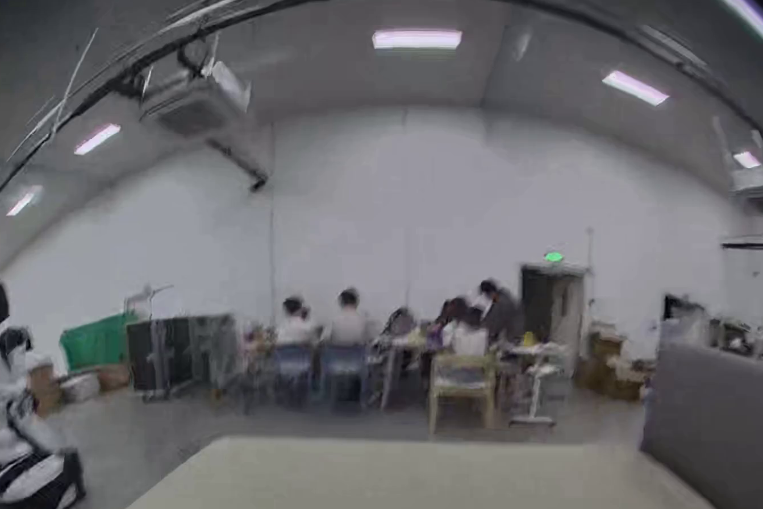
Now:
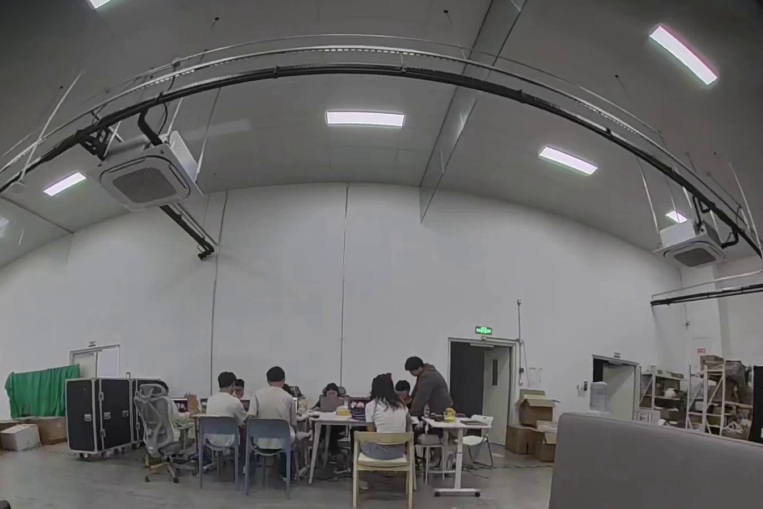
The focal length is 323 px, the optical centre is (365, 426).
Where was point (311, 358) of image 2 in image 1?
[380, 283]
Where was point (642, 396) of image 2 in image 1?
[710, 342]
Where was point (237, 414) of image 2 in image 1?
[310, 339]
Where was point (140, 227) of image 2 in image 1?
[185, 167]
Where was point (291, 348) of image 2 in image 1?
[359, 273]
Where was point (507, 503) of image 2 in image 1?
[582, 435]
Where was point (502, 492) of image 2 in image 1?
[575, 425]
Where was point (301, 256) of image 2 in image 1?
[360, 182]
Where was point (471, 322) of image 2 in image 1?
[542, 248]
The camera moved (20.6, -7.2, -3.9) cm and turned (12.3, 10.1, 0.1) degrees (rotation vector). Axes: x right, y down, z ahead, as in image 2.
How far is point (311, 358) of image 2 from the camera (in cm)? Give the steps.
Match in image 1: (380, 283)
Lens distortion: too large to triangulate
Estimated depth ≈ 588.4 cm
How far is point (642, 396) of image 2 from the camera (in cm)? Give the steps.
Match in image 1: (710, 342)
Lens distortion: too large to triangulate
Estimated depth ≈ 649.2 cm
